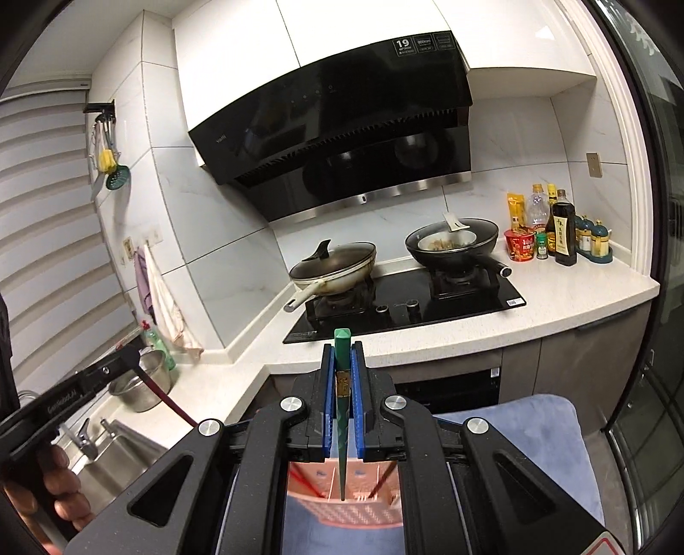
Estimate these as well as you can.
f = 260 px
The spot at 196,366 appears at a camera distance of 0.845 m.
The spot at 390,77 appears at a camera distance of 0.546 m.
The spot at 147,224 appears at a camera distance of 0.670 m.
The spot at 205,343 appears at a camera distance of 0.803 m.
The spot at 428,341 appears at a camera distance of 0.627 m.
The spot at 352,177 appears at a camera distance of 0.936 m.
